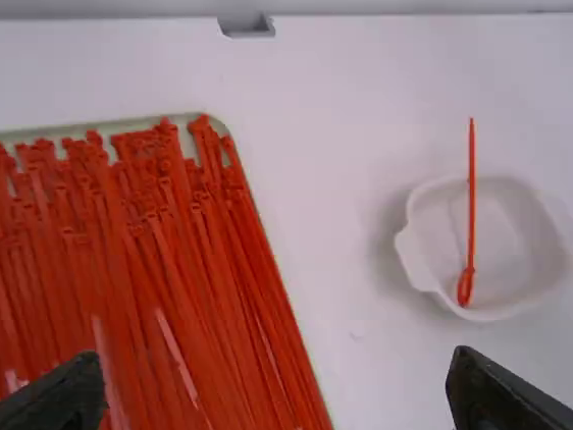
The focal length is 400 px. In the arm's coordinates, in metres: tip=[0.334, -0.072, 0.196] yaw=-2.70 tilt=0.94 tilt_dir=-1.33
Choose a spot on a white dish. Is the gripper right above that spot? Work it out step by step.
White dish: pixel (521, 273)
Spot straight below the gripper: (197, 405)
Gap right in the picture: about 0.340 m
Gap up in the picture: about 0.132 m
Picture right, in the arm's axes = (cos(yaw), sin(yaw)) = (cos(-2.70), sin(-2.70)) = (-0.904, -0.427)
Picture up, in the arm's axes = (-sin(yaw), cos(yaw)) = (0.427, -0.904)
Move = gap right * picture right + gap up * picture up = 0.340 * (-0.904, -0.427) + 0.132 * (0.427, -0.904) = (-0.251, -0.265) m
New position = tip + move = (0.334, -0.072) + (-0.251, -0.265) = (0.083, -0.337) m
Length of the move = sqrt((-0.251)^2 + (-0.265)^2) = 0.365 m
Lined up (within 0.02 m)? 0.365 >= 0.02, so no
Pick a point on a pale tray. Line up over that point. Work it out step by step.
Pale tray: pixel (176, 121)
Spot straight below the gripper: (197, 405)
Gap right in the picture: about -0.039 m
Gap up in the picture: about 0.243 m
Picture right, in the arm's axes = (cos(yaw), sin(yaw)) = (cos(-2.70), sin(-2.70)) = (-0.904, -0.427)
Picture up, in the arm's axes = (-sin(yaw), cos(yaw)) = (0.427, -0.904)
Move = gap right * picture right + gap up * picture up = -0.039 * (-0.904, -0.427) + 0.243 * (0.427, -0.904) = (0.139, -0.203) m
New position = tip + move = (0.334, -0.072) + (0.139, -0.203) = (0.473, -0.275) m
Length of the move = sqrt(0.139^2 + (-0.203)^2) = 0.246 m
Already lined up (within 0.02 m)? 0.246 >= 0.02, so no
